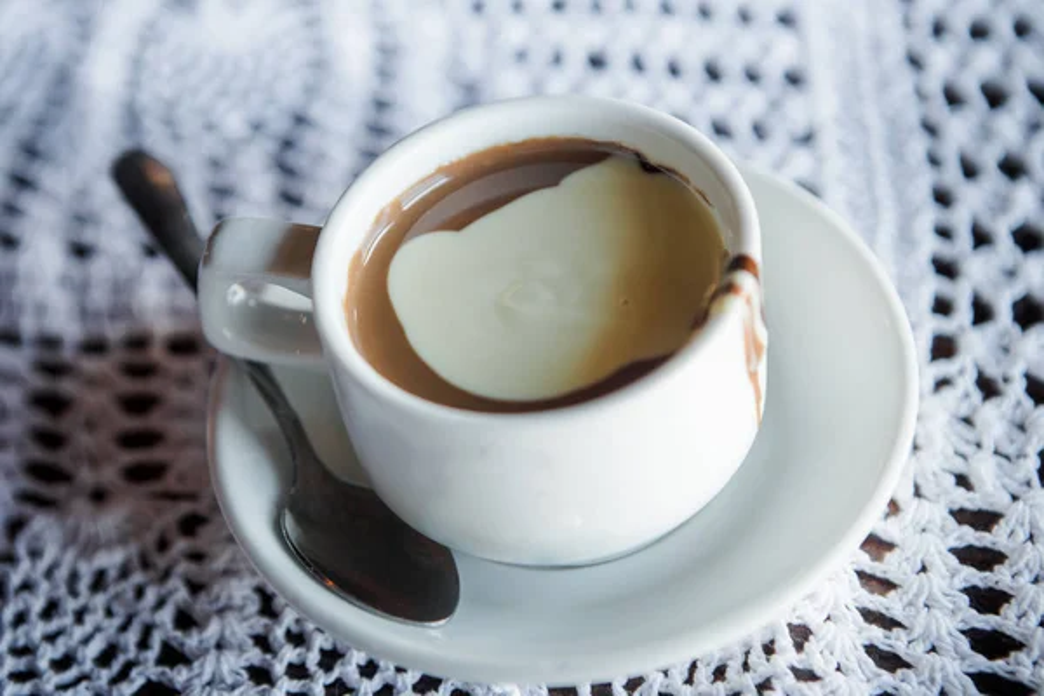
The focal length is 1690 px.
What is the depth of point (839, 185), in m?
0.409
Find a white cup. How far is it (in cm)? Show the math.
Location: (529, 453)
Edge pixels: (206, 265), (754, 432)
Apparent span = √((754 − 206)² + (432 − 265)²) = 573 px
Real span ≈ 10.5 cm
Distance from the camera = focal length × real span / apparent span = 1690 × 10.5 / 573 = 31.0 cm
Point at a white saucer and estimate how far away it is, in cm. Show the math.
Location: (689, 566)
Edge pixels: (303, 613), (914, 399)
Apparent span = √((914 − 303)² + (613 − 399)²) = 647 px
Real span ≈ 12.5 cm
Distance from the camera = focal length × real span / apparent span = 1690 × 12.5 / 647 = 32.7 cm
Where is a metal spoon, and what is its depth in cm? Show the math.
Location: (314, 493)
Edge pixels: (122, 155), (428, 625)
Apparent span = √((428 − 122)² + (625 − 155)²) = 561 px
Real span ≈ 11.1 cm
Distance from the camera = focal length × real span / apparent span = 1690 × 11.1 / 561 = 33.4 cm
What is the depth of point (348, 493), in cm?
34.6
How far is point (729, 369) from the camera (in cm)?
30.4
